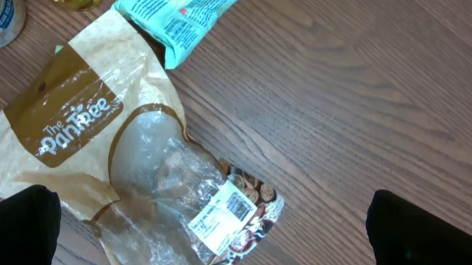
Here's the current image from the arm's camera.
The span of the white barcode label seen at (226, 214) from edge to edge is 1.9 in.
